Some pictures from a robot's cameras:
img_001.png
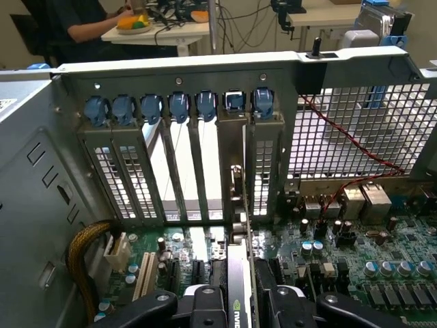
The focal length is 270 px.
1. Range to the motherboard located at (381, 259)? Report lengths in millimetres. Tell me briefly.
Roughly 221 mm from the viewpoint.
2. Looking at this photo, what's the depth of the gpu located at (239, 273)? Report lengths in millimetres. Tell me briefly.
Roughly 138 mm from the viewpoint.
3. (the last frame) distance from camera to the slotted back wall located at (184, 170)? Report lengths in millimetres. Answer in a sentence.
I'd say 336 mm.
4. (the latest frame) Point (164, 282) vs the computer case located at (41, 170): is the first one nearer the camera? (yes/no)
no
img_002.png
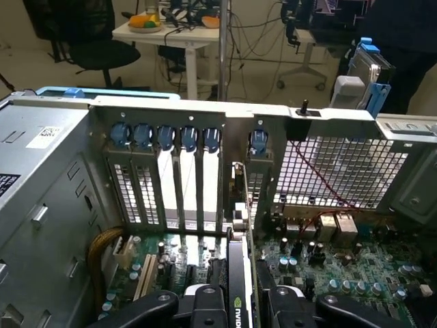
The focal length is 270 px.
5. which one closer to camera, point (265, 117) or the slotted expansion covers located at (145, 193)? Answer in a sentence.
The closer one is point (265, 117).
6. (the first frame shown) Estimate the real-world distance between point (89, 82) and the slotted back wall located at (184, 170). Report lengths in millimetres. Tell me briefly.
About 171 mm, straight-line.
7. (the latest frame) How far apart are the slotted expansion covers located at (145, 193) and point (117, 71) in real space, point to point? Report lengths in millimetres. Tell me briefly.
Around 3093 mm.
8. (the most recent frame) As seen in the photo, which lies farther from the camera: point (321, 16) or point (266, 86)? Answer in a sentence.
It's point (266, 86).
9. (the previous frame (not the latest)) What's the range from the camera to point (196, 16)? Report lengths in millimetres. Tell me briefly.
Roughly 1544 mm.
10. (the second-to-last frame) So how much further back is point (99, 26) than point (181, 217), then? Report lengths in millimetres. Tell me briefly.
by 1344 mm
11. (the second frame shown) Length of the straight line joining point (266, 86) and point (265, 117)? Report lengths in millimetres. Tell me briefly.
Roughly 2691 mm.
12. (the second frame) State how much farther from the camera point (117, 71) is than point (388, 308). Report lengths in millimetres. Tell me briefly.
Something like 2725 mm.
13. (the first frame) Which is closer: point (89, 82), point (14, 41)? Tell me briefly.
Point (89, 82).
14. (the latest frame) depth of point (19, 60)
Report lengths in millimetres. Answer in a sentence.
Point (19, 60) sits about 3112 mm away.
